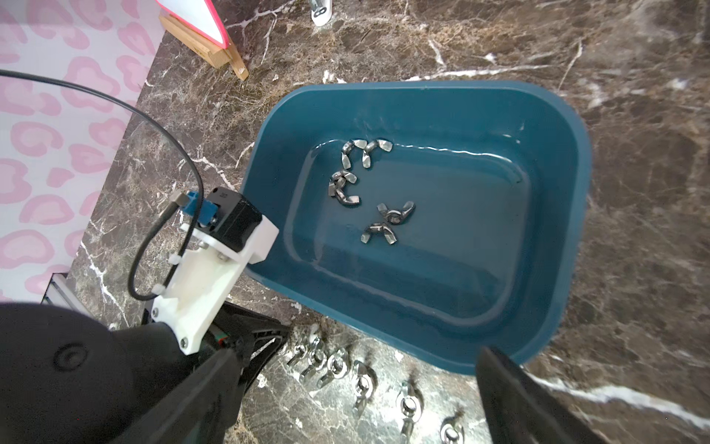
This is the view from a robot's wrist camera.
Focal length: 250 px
Please find the distance between the loose wing nuts @ (395, 212) and the gripper's fingertips.
152 mm.
